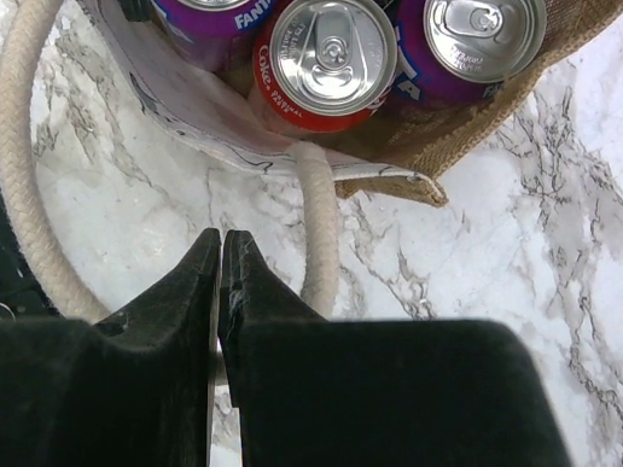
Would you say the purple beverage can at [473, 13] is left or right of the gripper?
right

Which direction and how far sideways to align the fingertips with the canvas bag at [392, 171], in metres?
My estimate is 0.06 metres right.

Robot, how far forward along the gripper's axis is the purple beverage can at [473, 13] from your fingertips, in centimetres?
I'd say 10 centimetres.

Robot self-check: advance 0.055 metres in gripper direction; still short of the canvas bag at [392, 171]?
no

